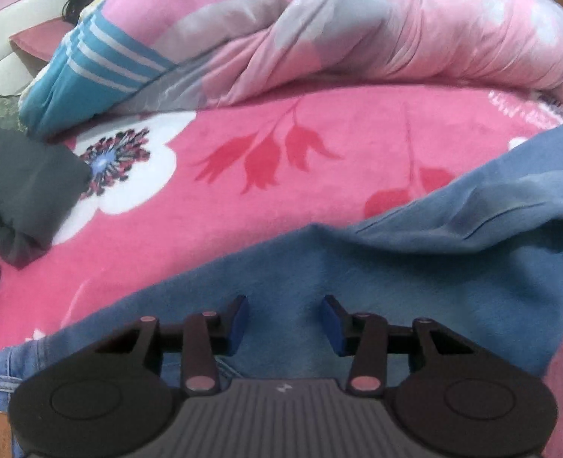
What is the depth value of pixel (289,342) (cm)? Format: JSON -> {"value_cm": 13.9}
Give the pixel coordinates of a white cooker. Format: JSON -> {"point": null}
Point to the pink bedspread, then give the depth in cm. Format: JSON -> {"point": [318, 121], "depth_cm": 30.5}
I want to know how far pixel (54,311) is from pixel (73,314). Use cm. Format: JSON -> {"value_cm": 2.6}
